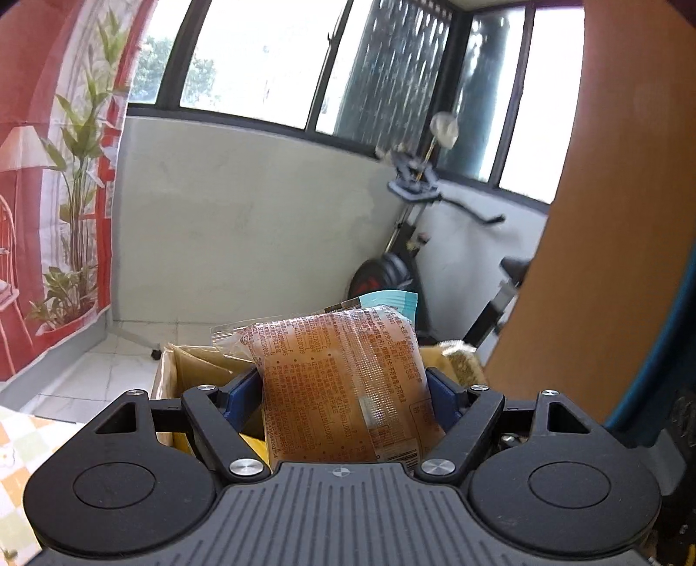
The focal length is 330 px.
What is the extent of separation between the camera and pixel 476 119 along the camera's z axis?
1.553 meters

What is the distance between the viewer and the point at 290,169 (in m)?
1.445

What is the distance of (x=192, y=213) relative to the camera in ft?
4.380

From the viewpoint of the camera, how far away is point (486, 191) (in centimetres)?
137.9

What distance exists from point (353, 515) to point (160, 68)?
1.750 metres

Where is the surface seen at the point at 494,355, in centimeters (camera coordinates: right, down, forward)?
(31.5, 12.5, 62.2)

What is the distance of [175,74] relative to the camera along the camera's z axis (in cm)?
112.0

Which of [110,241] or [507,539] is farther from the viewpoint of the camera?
[110,241]

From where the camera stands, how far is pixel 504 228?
120.9 centimetres

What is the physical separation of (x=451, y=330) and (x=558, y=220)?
1014 millimetres

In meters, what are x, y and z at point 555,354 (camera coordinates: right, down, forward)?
(0.384, 0.106, 0.492)

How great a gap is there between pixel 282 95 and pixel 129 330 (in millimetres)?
1386

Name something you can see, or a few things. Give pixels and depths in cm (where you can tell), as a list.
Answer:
- open cardboard box [168, 383]
- plump clear-wrapped bread packet [344, 383]
- brown wooden panel [609, 218]: 39.9 cm

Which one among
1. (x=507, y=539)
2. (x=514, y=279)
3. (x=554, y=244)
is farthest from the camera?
(x=514, y=279)

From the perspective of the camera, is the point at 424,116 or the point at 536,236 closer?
the point at 536,236

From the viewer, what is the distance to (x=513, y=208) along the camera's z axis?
1168mm

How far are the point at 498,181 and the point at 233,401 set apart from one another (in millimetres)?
1654

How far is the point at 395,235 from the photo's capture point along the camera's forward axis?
151.1 cm
